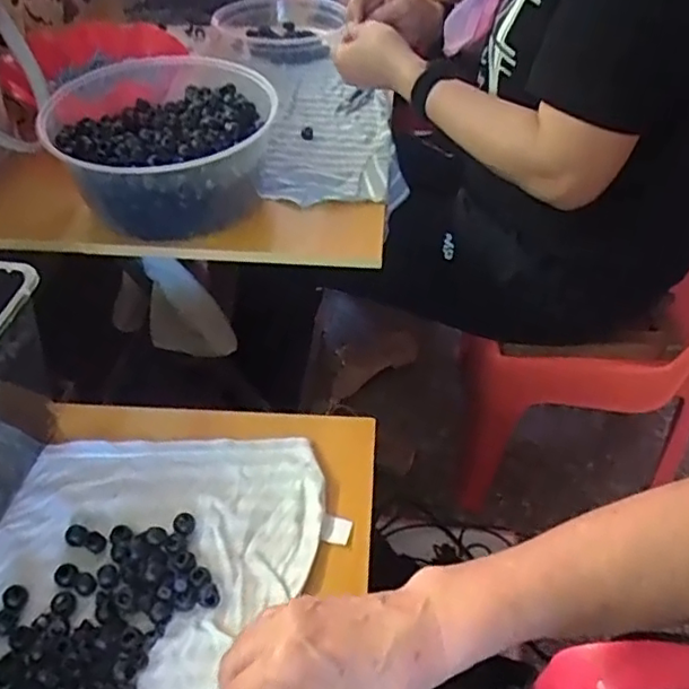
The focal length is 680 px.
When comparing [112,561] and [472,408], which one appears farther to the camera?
[472,408]

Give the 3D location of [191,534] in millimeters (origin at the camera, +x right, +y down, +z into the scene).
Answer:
(-110, 136, 488)

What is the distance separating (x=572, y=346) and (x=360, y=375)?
476 mm

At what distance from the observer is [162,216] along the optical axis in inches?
25.66

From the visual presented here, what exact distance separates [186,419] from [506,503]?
693mm

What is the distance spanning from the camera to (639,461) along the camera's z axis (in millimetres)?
1125

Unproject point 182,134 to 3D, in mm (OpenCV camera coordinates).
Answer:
(-164, -212, 689)

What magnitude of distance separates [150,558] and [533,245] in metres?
0.501

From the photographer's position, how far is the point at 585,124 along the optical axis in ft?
2.003

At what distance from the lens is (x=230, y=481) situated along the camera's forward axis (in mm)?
526

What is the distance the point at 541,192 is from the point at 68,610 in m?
0.556

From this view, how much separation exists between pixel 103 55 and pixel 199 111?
0.962 ft

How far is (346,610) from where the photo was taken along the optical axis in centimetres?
37.0

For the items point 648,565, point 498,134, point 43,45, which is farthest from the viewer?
point 43,45

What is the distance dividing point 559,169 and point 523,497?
2.048 ft

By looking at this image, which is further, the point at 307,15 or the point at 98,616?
the point at 307,15

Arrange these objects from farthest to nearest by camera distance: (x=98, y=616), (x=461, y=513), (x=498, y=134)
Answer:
(x=461, y=513) → (x=498, y=134) → (x=98, y=616)

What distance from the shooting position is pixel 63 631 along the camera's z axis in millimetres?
436

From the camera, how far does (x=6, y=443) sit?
54.0cm

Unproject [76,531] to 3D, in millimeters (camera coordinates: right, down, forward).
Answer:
(-192, 134, 487)

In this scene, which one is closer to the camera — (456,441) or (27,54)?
(27,54)

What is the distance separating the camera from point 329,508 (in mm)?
517

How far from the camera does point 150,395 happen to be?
1291 millimetres
